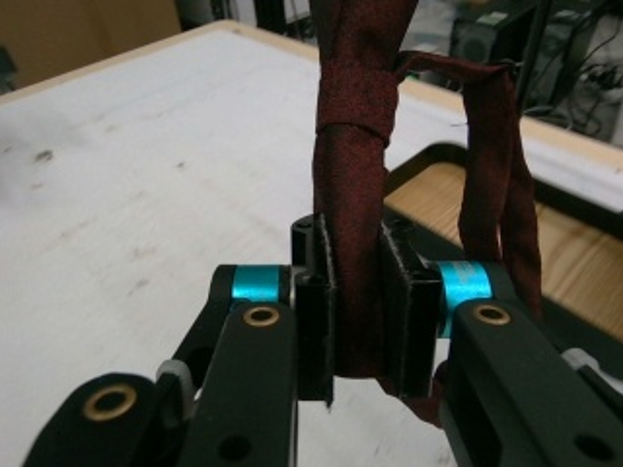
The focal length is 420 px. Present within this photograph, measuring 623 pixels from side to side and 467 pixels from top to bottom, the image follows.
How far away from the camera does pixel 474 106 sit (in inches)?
4.41

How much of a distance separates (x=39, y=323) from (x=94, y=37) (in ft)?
6.115

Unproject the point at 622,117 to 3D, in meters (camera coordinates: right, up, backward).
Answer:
(1.078, 0.403, -1.473)

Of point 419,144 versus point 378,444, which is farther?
point 419,144

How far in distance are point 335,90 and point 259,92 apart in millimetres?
436

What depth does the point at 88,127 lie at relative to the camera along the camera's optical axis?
472mm

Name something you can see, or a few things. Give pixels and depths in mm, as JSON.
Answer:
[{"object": "dark red necktie", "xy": [355, 146], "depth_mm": 94}, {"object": "wooden-bottomed tray", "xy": [596, 267], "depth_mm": 269}]

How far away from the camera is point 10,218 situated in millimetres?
361

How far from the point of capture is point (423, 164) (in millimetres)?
348

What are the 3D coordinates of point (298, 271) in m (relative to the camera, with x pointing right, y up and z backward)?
(-0.003, -0.008, -0.086)

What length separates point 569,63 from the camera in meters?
1.549

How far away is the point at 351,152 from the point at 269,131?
0.358m

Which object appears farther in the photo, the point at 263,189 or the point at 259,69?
the point at 259,69

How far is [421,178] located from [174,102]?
0.318m

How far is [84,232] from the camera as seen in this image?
0.341m

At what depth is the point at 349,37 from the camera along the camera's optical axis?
92 millimetres

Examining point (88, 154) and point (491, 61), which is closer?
point (88, 154)

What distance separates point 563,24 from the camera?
1.433 m
